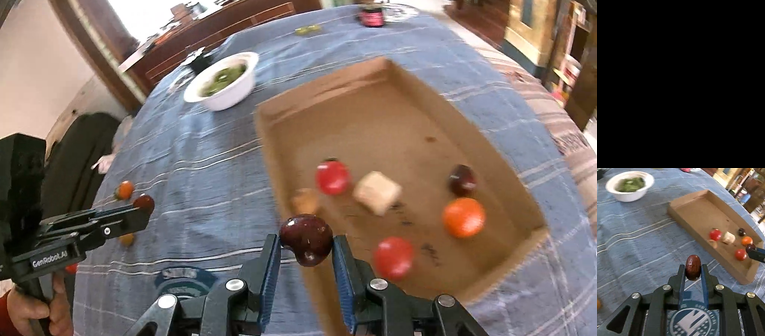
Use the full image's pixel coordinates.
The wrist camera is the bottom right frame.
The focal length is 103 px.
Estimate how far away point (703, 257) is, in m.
0.25
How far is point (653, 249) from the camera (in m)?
0.21
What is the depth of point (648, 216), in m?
0.25
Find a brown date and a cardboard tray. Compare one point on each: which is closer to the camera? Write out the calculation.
Brown date: pixel (692, 269), depth ≈ 11.3 cm
Cardboard tray: pixel (746, 278), depth ≈ 21.7 cm
Depths: 11.3 < 21.7
Closer: brown date
